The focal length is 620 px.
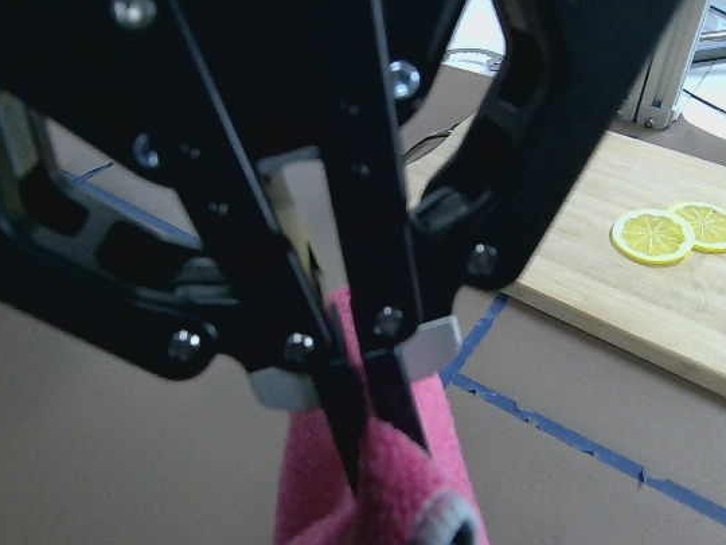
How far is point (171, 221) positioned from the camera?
0.526m

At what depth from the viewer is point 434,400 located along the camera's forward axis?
0.144 metres

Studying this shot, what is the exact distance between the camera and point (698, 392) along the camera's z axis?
383 millimetres

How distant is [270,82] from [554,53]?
4.0 centimetres

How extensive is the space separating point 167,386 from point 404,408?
30.9 centimetres

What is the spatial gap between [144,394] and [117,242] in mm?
318

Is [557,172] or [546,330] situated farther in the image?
[546,330]

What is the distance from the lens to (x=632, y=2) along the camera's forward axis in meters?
0.081

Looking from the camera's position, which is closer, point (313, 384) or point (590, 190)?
point (313, 384)

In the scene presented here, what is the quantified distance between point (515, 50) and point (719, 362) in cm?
35.8

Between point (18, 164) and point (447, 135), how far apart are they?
0.546 metres

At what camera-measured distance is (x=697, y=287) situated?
429 millimetres

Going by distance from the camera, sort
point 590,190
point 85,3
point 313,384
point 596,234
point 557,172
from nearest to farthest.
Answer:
point 85,3 < point 557,172 < point 313,384 < point 596,234 < point 590,190

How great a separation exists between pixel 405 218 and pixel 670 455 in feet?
1.064

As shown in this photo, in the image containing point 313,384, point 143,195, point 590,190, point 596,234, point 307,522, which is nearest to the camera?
point 313,384

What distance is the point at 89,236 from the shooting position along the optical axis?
0.331 feet

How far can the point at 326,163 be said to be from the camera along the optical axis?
0.092 m

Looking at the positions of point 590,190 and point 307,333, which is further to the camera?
point 590,190

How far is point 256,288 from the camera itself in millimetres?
104

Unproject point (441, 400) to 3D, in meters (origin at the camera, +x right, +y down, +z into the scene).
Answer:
(0.019, 0.030, 0.147)

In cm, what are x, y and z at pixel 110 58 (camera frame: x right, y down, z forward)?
(-3.2, -2.7, 7.9)

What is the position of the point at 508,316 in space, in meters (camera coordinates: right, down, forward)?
(0.102, 0.031, 0.434)

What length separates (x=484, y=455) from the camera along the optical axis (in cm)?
35.6
